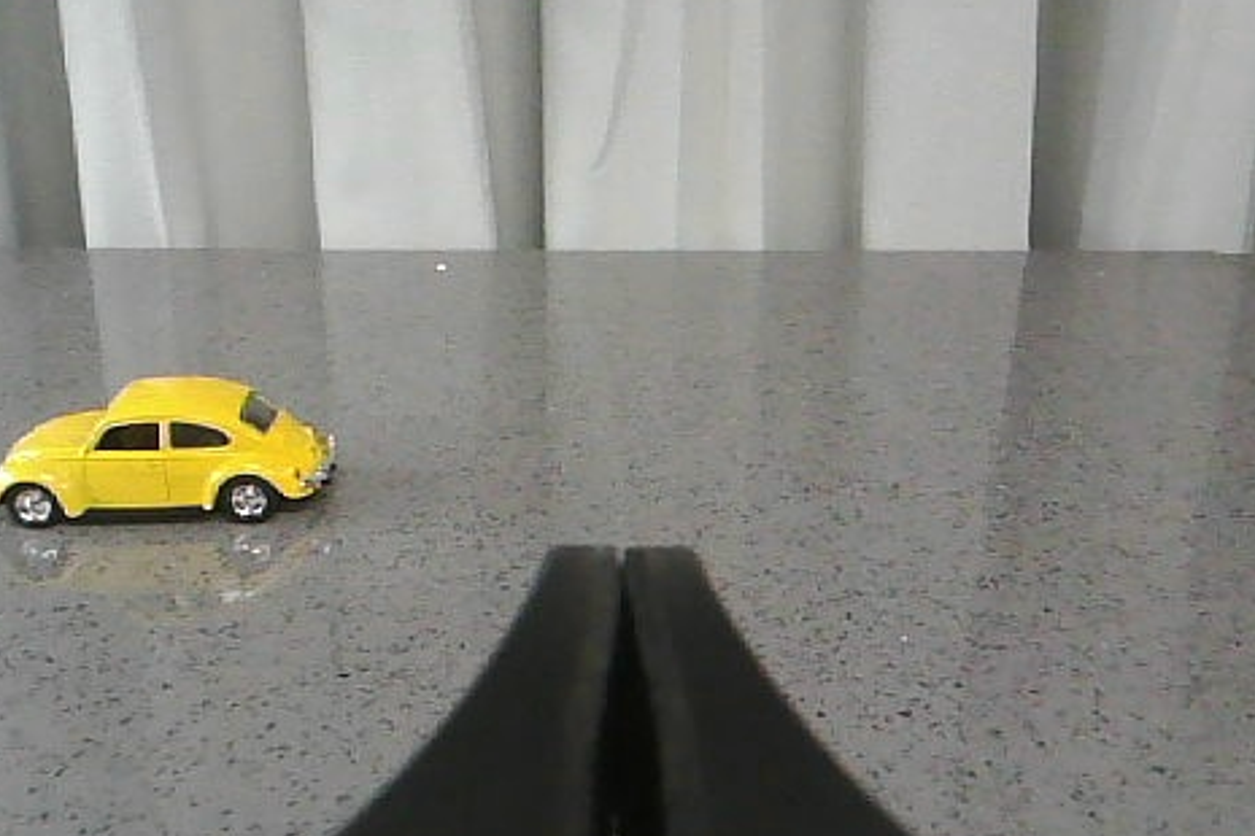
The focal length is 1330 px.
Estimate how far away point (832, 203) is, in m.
0.770
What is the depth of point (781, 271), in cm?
71.7
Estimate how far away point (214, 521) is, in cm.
44.3
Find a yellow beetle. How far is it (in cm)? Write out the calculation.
Position in the image: (182, 440)
Edge pixels: (8, 452), (332, 448)
Size in pixels = sqrt((332 - 8)^2 + (452 - 448)^2) = 324 px
True size: about 10.4 cm
Distance = focal length * true size / size in pixels = 1330 * 10.4 / 324 = 42.7 cm
